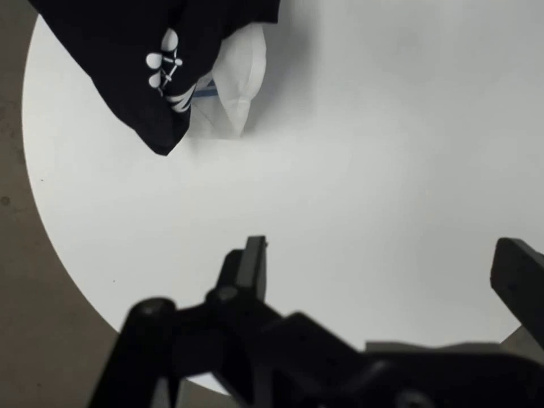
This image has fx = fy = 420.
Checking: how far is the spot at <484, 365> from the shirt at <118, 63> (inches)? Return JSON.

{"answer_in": 16.0}

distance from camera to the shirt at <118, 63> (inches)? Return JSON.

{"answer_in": 15.9}

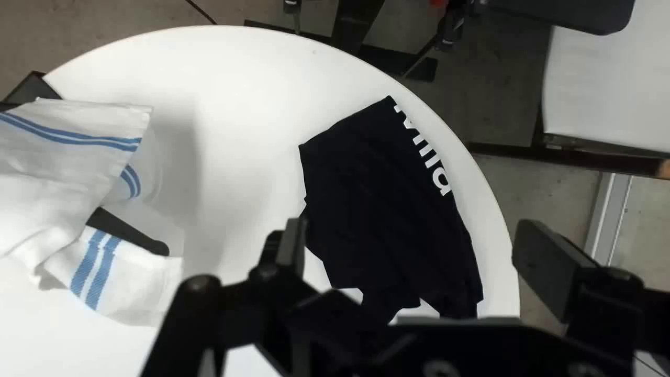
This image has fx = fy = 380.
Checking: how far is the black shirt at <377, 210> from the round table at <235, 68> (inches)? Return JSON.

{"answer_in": 11.6}

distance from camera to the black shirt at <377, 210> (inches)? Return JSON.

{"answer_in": 22.9}

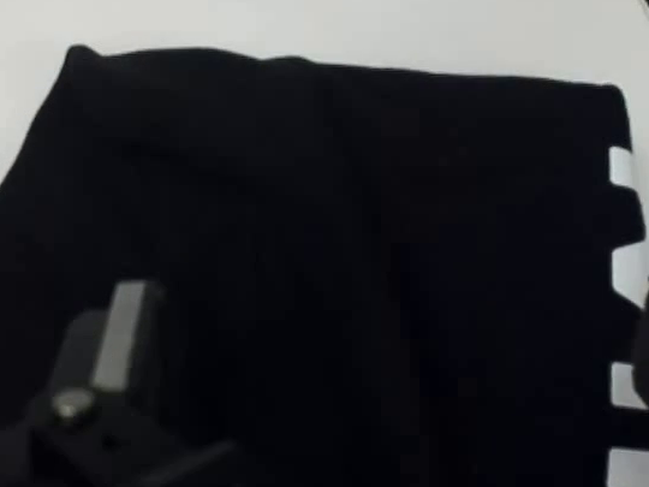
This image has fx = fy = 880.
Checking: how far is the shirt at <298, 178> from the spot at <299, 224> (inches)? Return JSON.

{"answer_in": 0.5}

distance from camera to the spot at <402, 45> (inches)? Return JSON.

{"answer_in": 10.8}

